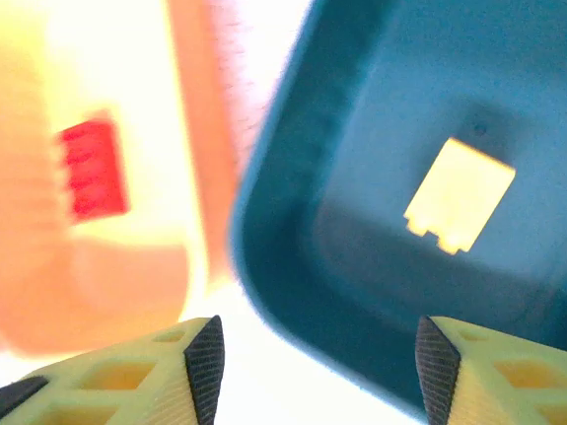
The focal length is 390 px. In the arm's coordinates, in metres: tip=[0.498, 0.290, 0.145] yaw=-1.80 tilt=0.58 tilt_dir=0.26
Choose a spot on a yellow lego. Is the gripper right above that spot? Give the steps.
Yellow lego: at (462, 188)
Spot straight below the gripper: (385, 265)
Error right in the picture ≈ 0.039 m
Error up in the picture ≈ 0.039 m
Picture right, in the arm's axes = (cos(yaw), sin(yaw)) = (cos(-1.80), sin(-1.80)) = (-0.227, -0.974)
Picture up, in the arm's axes = (-sin(yaw), cos(yaw)) = (0.974, -0.227)
Move = error right × picture right + error up × picture up = 0.039 × (-0.227, -0.974) + 0.039 × (0.974, -0.227) = (0.029, -0.047) m
Target = tip + move = (0.498, 0.290) + (0.029, -0.047) = (0.527, 0.243) m
Length of the move = √(0.029² + (-0.047)²) = 0.055 m
Lined up (within 0.02 m)? 0.055 ≥ 0.02, so no
